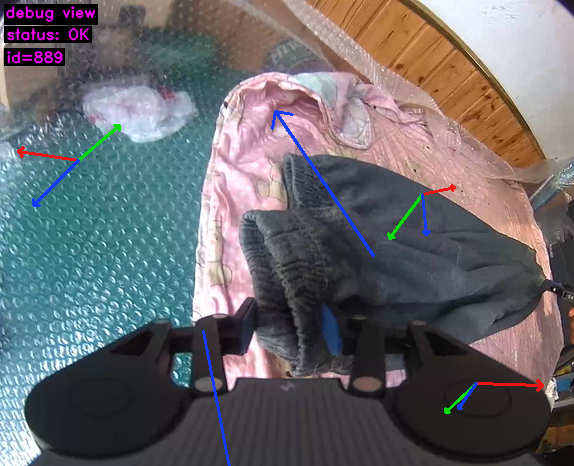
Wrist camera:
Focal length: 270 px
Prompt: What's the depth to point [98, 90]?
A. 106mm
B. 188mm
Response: B.

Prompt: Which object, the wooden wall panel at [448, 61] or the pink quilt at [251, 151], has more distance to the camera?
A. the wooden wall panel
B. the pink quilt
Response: A.

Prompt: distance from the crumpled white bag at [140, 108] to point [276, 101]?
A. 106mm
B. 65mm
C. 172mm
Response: C.

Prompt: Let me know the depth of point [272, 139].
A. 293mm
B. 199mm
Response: A.

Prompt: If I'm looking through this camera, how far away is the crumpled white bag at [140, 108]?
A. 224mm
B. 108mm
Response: A.

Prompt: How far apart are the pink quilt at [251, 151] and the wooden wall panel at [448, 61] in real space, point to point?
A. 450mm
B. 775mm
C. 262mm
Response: A.

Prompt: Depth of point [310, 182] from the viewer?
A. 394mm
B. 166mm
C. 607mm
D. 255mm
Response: D.

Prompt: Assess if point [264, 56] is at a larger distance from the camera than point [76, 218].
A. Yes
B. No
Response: A.

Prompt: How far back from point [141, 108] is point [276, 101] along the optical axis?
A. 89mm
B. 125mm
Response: A.

